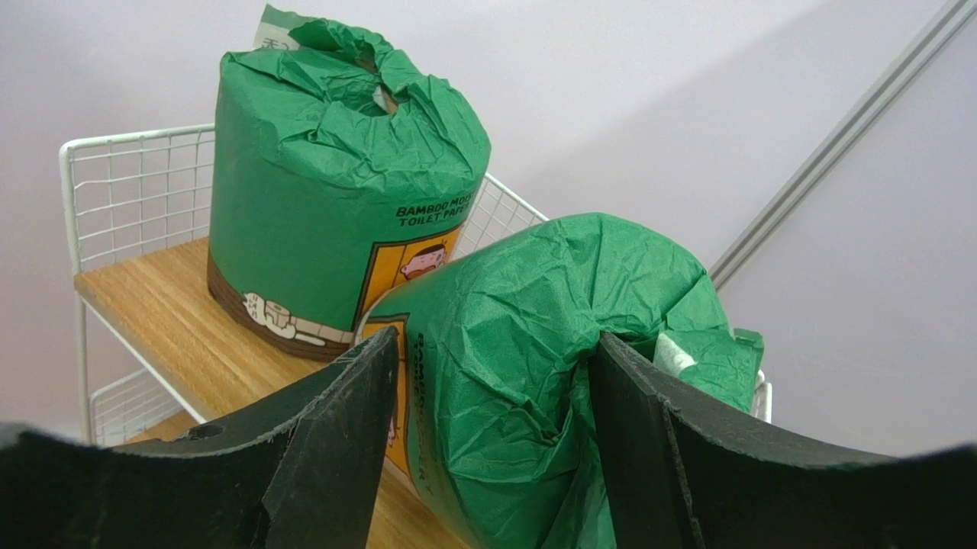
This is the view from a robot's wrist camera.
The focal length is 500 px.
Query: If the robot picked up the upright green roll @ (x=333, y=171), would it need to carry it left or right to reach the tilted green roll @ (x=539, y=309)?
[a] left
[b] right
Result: b
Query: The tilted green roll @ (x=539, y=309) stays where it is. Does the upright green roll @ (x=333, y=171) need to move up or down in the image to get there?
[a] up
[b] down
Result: b
